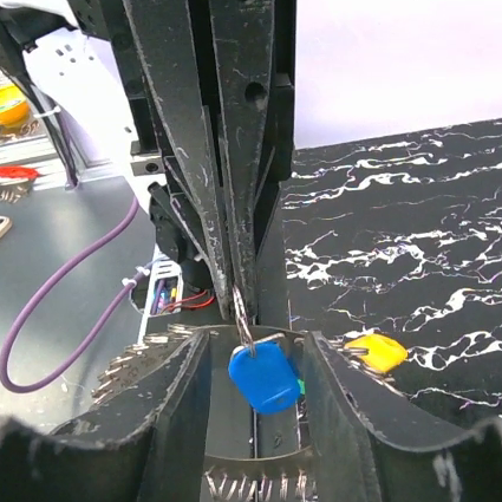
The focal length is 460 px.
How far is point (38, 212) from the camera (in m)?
0.72
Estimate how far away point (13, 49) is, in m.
0.44
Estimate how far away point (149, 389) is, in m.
0.10
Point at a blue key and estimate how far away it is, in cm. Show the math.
Pixel: (263, 376)
Endpoints: (253, 354), (279, 411)
Span in pixels = √((279 − 253)² + (411 − 354)²) = 63 px
Physical span ≈ 2.4 cm
Depth = focal length × physical span / span in pixels = 460 × 2.4 / 63 = 17.5 cm
